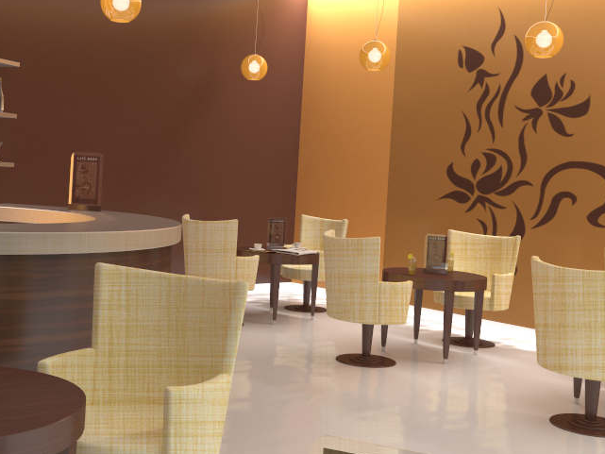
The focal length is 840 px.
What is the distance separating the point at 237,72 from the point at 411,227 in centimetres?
276

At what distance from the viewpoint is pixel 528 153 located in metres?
8.27

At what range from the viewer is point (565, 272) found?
4956 mm

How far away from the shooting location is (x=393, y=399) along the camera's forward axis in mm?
5583

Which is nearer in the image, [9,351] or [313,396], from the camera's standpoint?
[9,351]

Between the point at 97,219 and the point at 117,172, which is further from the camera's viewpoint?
the point at 117,172

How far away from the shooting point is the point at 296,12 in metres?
10.4

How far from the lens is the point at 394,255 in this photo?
31.2 ft

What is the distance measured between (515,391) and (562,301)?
128 centimetres

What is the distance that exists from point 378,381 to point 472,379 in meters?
0.77

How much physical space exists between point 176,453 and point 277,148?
7.73 metres

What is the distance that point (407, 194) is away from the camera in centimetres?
937

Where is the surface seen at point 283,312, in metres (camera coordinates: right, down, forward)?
(-0.20, 0.90, 8.87)

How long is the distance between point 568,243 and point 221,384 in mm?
5703

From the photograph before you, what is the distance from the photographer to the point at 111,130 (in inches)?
336

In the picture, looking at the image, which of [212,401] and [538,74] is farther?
[538,74]

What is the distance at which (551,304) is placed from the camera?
5065mm

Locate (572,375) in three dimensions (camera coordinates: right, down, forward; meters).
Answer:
(1.58, 0.86, 5.00)

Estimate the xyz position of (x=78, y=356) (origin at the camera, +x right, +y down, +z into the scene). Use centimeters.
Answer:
(-88, 51, 330)

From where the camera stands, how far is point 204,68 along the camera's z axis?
9.47 m

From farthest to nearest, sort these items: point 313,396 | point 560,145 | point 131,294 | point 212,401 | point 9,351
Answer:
point 560,145 → point 313,396 → point 9,351 → point 131,294 → point 212,401

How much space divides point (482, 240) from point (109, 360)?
534 cm

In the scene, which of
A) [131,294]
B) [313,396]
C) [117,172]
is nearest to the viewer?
[131,294]
